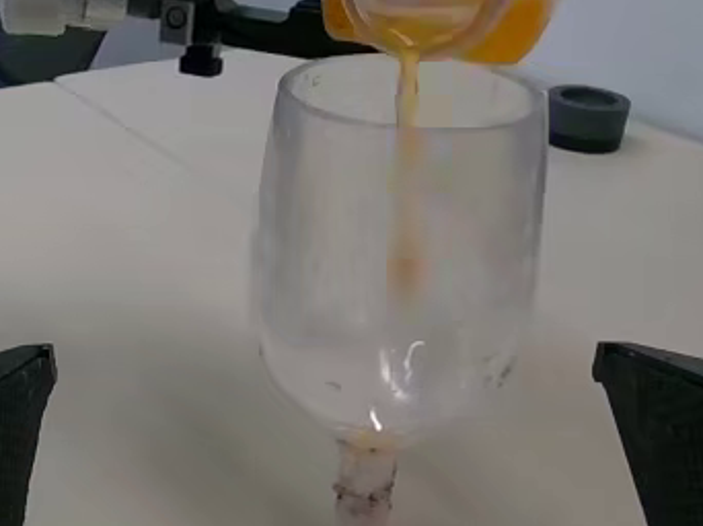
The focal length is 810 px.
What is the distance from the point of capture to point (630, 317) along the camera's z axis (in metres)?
0.45

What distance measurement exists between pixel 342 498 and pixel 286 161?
10.8 centimetres

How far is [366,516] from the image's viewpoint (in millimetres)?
237

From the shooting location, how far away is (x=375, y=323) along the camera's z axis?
0.623ft

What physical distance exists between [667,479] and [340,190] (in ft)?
0.33

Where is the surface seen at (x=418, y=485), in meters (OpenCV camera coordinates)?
(0.025, 0.087, 0.320)

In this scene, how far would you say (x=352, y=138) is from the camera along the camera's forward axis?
0.567 ft

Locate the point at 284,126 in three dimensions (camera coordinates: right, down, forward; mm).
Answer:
(-15, -31, 184)

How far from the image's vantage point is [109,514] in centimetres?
28.7

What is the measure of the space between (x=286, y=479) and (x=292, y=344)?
0.13m

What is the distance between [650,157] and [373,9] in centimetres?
53.2

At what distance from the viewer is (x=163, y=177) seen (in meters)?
0.56

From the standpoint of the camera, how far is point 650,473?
0.311 feet

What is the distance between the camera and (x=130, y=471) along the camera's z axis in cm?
30.7

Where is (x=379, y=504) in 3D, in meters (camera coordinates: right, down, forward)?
(0.008, 0.070, 0.235)

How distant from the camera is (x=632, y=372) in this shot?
0.10 m
